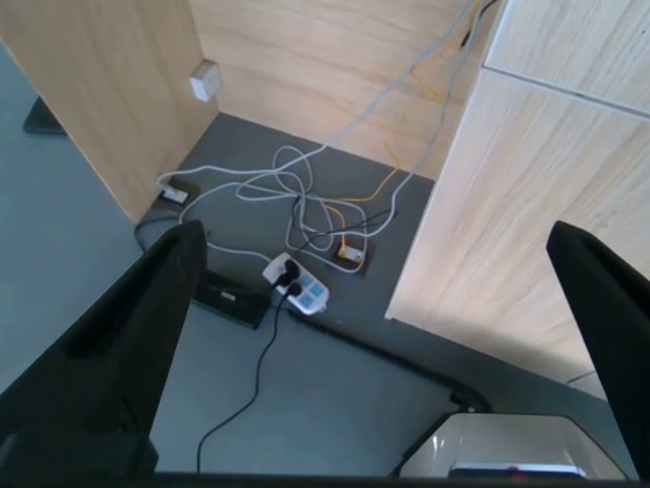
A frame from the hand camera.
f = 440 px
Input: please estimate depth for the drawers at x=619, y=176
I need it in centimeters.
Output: That's 47.7 cm.
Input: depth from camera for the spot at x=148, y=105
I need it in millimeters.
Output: Looks like 1050 mm.
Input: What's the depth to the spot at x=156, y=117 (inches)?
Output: The depth is 42.8 in.
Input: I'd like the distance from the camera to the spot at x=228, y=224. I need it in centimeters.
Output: 115.7 cm from the camera.
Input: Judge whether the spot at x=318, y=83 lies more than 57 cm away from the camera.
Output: yes
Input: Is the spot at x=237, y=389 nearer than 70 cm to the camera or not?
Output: no
